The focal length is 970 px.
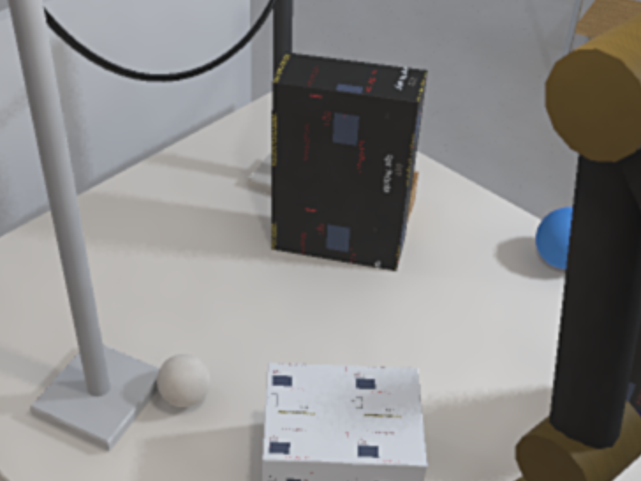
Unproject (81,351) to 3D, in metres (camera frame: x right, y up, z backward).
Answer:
(-0.218, -0.101, -0.871)

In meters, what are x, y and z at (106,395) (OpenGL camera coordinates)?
(-0.205, -0.148, -0.912)

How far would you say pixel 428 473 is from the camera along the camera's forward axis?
2.892 ft

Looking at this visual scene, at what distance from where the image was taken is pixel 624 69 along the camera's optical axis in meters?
0.542

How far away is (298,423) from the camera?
0.809 meters

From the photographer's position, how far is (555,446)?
2.364ft

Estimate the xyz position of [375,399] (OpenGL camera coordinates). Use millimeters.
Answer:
(47, -136, -833)

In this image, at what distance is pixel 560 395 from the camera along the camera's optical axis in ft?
2.329

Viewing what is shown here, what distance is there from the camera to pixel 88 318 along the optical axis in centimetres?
84.2

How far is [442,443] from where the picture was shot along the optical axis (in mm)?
908

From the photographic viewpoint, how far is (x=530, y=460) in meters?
0.750

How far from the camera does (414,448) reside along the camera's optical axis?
0.795m
